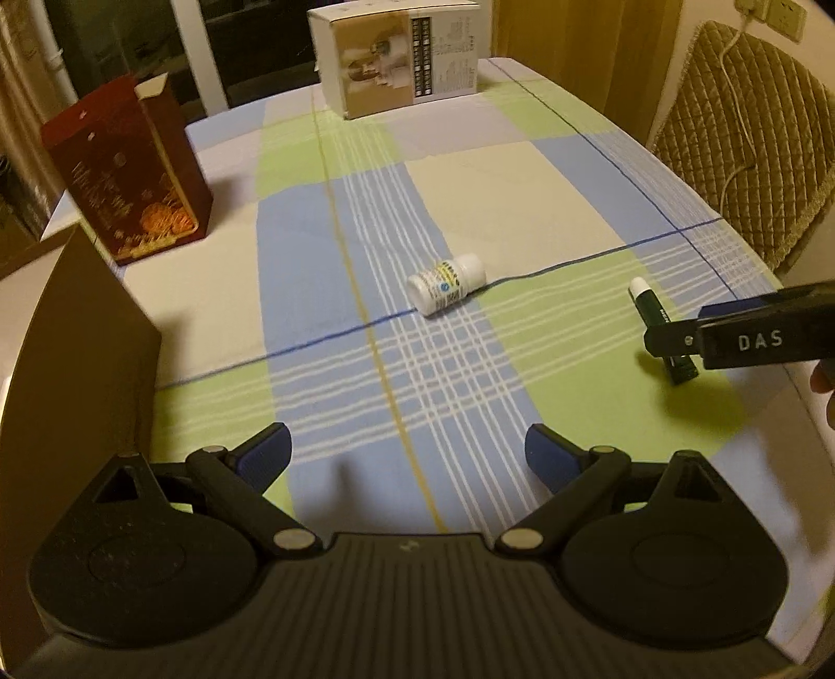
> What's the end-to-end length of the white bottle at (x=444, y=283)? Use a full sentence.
The estimated length of the white bottle at (x=444, y=283) is 2.1 inches.
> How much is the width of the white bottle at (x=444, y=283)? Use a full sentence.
Width-wise, the white bottle at (x=444, y=283) comes in at 1.0 inches.
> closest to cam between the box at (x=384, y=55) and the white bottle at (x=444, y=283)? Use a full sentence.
Out of the box at (x=384, y=55) and the white bottle at (x=444, y=283), closest to the camera is the white bottle.
